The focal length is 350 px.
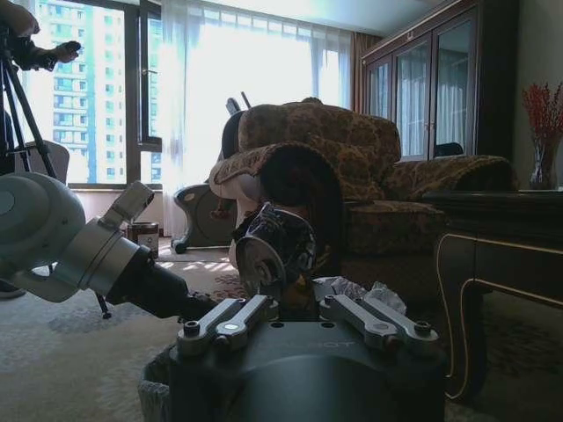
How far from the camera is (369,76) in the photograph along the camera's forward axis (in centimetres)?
378.9

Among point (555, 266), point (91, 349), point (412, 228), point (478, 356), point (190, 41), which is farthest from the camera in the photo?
point (190, 41)

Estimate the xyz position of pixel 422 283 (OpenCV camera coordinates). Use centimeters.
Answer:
(57.8, 28.2, 136.6)

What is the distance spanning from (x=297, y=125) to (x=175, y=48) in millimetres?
2226

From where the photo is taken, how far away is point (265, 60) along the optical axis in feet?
11.789

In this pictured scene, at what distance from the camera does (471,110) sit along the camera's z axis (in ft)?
8.374

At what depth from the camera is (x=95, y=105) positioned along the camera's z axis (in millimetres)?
3223

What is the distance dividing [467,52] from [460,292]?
99.77 inches

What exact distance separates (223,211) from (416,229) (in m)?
0.821

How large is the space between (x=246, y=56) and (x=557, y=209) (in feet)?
11.344

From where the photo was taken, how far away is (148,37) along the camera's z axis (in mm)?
3291

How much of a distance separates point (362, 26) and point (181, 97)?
2.095m

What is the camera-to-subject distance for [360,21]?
3.590 metres

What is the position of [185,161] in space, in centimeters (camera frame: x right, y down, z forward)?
(-92.7, -51.8, 344.4)

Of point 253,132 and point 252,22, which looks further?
point 252,22

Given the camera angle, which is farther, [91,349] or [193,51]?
[193,51]

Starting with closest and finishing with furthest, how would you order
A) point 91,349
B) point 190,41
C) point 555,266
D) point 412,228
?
point 555,266 → point 91,349 → point 412,228 → point 190,41

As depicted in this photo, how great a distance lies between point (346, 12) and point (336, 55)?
0.503 m

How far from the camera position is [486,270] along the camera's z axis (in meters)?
0.722

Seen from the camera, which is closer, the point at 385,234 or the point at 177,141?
the point at 385,234

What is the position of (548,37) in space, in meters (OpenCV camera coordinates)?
(1.919, -1.247, 2.420)

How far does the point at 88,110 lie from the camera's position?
3211 millimetres

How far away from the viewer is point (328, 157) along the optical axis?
168.1cm
